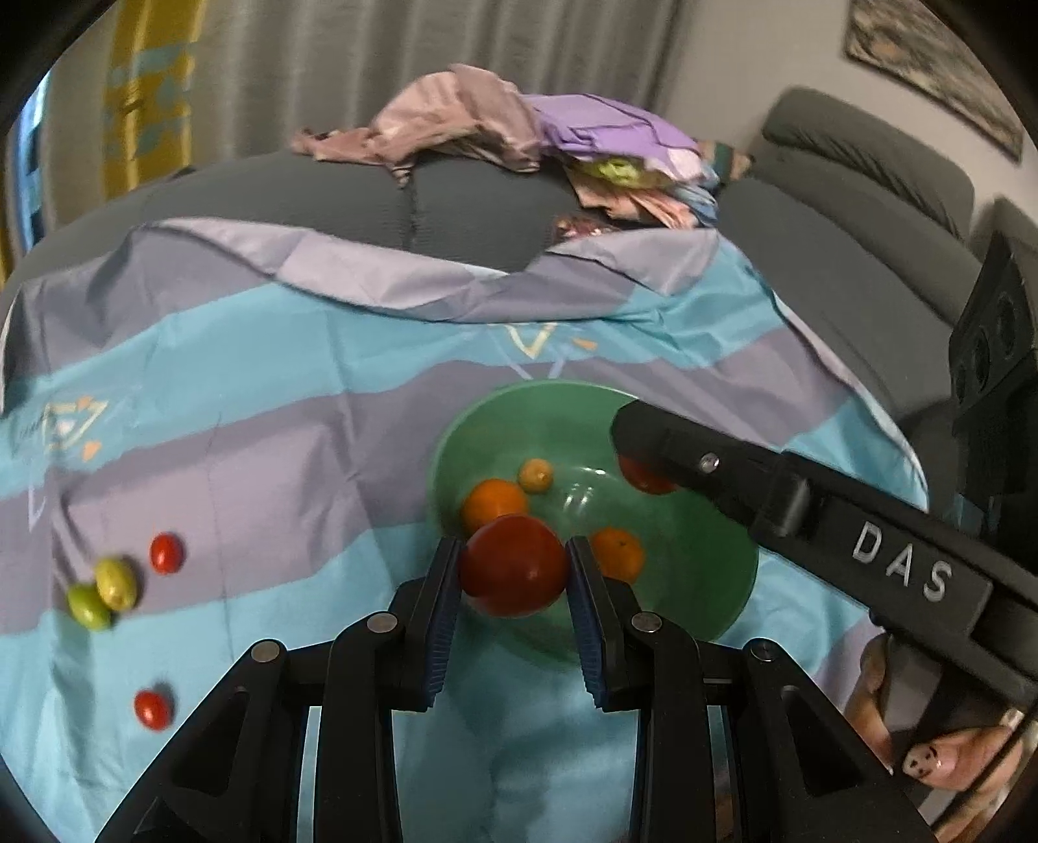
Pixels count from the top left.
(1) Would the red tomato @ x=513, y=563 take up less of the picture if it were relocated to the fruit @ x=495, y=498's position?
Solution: yes
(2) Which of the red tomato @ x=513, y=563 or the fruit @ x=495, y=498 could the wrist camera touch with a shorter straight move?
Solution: the red tomato
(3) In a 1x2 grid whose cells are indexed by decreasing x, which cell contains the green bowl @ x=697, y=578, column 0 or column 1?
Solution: column 0
